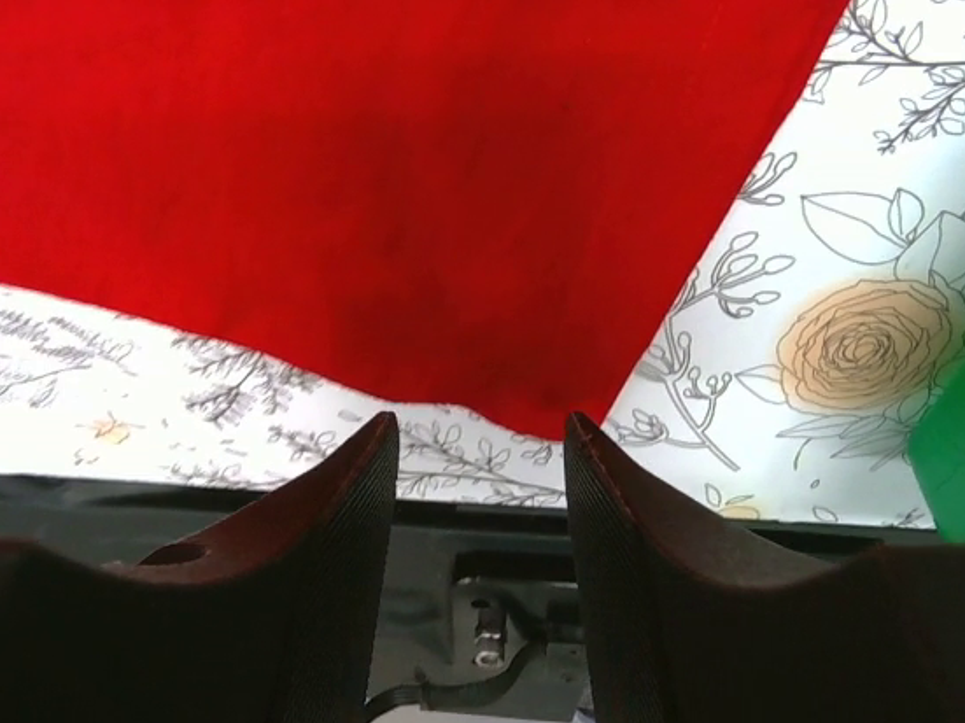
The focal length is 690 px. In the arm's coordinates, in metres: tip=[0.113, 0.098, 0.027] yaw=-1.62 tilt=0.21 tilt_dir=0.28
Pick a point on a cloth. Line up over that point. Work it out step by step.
Cloth: at (363, 123)
Going straight down, the gripper lands at: (485, 378)
Gap right in the picture: about -0.022 m
Gap up in the picture: about 0.061 m
Picture right, in the arm's axes = (cos(yaw), sin(yaw)) = (cos(-1.62), sin(-1.62)) = (-0.049, -0.999)
Picture up, in the arm's axes = (-sin(yaw), cos(yaw)) = (0.999, -0.049)
Move = gap right * picture right + gap up * picture up = -0.022 * (-0.049, -0.999) + 0.061 * (0.999, -0.049) = (0.062, 0.019) m
Goal = tip + move = (0.113, 0.098) + (0.062, 0.019) = (0.175, 0.117) m
Distance to move = sqrt(0.062^2 + 0.019^2) = 0.065 m
Lined up to begin with (within 0.02 m)? 0.065 >= 0.02, so no
